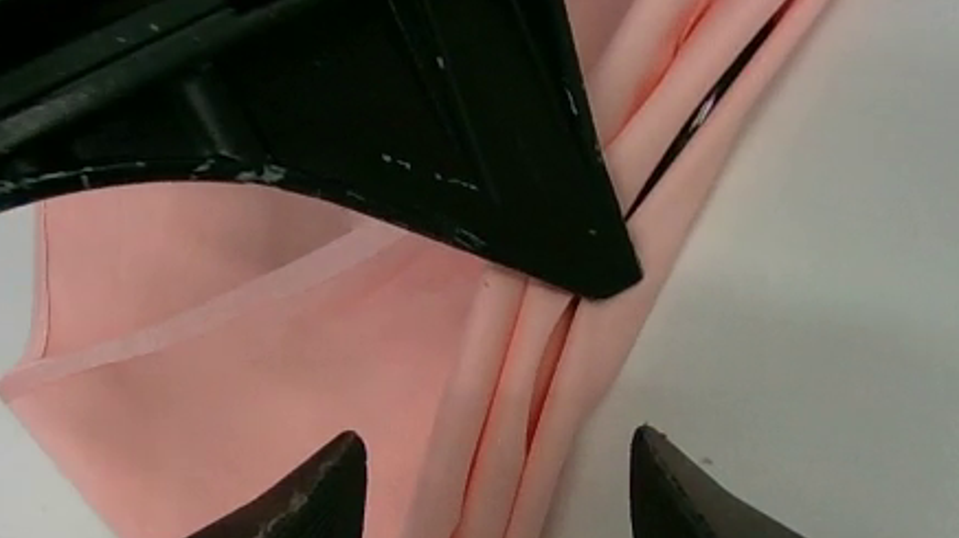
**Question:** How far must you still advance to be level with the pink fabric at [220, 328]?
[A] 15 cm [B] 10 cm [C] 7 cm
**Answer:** B

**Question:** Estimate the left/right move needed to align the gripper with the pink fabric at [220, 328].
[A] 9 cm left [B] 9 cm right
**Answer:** A

